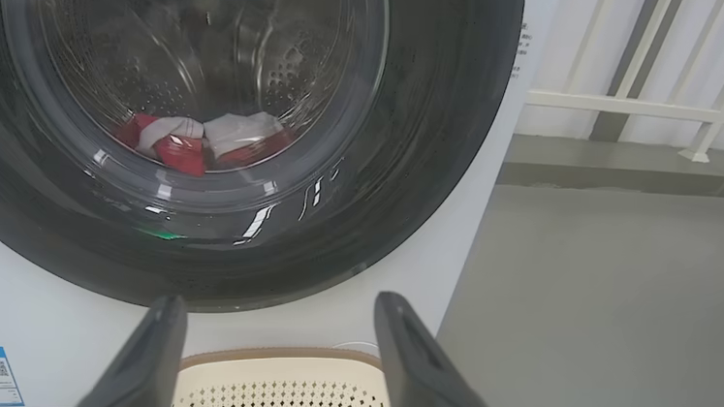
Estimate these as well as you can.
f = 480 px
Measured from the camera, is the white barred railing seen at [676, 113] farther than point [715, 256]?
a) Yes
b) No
a) Yes
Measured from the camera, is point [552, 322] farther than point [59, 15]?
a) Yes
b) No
a) Yes
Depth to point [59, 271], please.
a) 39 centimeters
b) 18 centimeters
a) 39 centimeters
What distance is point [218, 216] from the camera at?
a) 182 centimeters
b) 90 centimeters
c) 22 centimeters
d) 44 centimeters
d) 44 centimeters
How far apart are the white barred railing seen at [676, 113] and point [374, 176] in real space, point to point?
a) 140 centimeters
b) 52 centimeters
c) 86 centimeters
a) 140 centimeters
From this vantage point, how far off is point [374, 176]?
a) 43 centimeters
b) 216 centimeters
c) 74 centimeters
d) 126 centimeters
a) 43 centimeters
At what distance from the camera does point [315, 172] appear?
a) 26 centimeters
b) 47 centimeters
b) 47 centimeters
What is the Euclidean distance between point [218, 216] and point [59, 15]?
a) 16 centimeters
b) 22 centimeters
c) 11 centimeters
b) 22 centimeters
